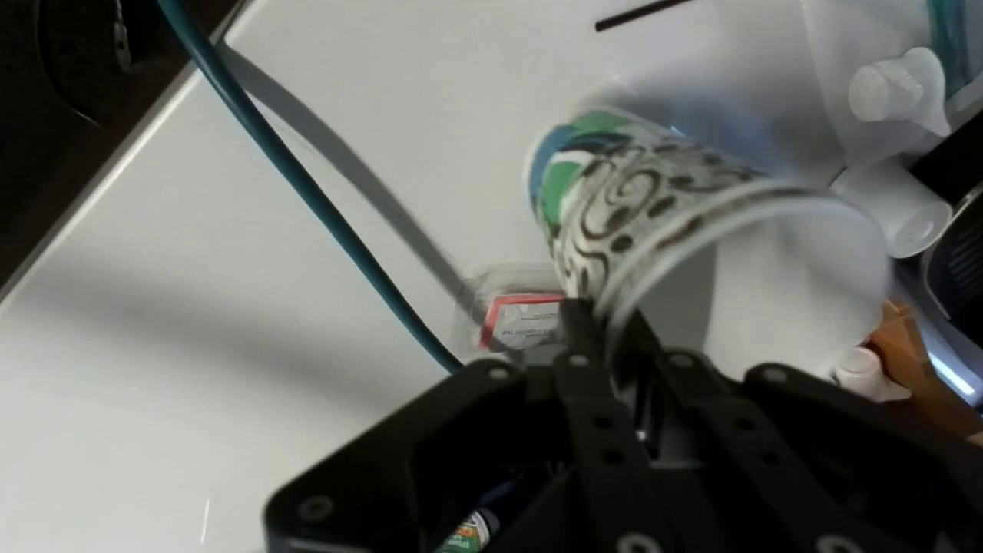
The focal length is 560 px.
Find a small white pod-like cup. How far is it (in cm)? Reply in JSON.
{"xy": [895, 208], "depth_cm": 30.0}
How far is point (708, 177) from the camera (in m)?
0.15
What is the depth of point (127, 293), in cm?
26.2
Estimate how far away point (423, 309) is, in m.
0.31
